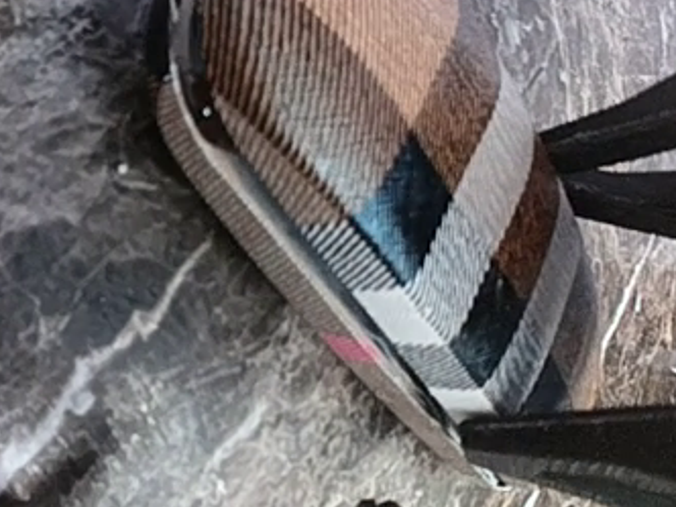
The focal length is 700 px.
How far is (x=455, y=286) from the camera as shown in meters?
0.11

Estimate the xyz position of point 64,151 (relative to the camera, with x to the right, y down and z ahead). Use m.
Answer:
(-0.043, -0.016, 0.104)

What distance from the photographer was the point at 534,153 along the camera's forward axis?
0.434 feet

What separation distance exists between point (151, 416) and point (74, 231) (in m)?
0.04

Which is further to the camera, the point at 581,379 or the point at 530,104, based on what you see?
the point at 530,104

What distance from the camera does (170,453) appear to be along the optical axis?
12.1cm

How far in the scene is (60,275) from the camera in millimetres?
104

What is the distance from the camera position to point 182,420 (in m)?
0.12

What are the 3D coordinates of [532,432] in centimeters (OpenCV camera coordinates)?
(3.7, 3.4, 12.7)

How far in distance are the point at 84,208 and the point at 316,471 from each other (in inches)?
3.10

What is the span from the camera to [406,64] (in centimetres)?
10.1

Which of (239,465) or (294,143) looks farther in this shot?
(239,465)

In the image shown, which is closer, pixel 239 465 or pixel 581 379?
pixel 239 465

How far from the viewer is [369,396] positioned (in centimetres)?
16.2

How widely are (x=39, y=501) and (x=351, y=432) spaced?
7.5 centimetres

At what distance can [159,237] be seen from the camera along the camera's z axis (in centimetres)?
11.8

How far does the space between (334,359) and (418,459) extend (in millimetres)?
46

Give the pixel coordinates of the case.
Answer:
(365,115)
